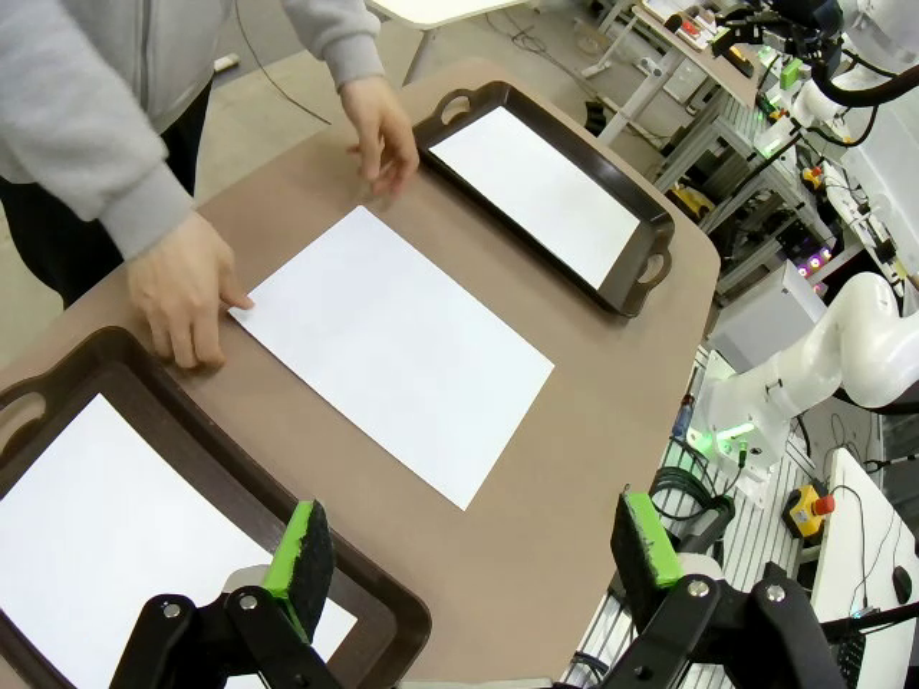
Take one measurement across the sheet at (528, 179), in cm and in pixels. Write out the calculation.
True size ≈ 29.8 cm
Edge pixels: (466, 127), (619, 255)
Size in the image = sqrt((619 - 466)^2 + (255 - 127)^2) = 199 px
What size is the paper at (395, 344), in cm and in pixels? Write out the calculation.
True size ≈ 29.6 cm
Edge pixels: (291, 258), (508, 439)
Size in the image = sqrt((508 - 291)^2 + (439 - 258)^2) = 283 px
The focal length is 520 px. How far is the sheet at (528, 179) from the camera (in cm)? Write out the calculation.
Distance from the camera = focal length * true size / size in the image = 520 * 29.8 / 199 = 77.9 cm
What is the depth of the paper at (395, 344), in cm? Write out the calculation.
Distance from the camera = focal length * true size / size in the image = 520 * 29.6 / 283 = 54.4 cm
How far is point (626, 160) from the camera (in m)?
2.715
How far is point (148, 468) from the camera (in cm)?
37.3
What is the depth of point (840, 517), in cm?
86.8
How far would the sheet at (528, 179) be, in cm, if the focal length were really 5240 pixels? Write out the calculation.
Distance from the camera = focal length * true size / size in the image = 5240 * 29.8 / 199 = 784.7 cm
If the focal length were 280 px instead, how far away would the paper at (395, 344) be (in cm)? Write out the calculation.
Distance from the camera = focal length * true size / size in the image = 280 * 29.6 / 283 = 29.3 cm
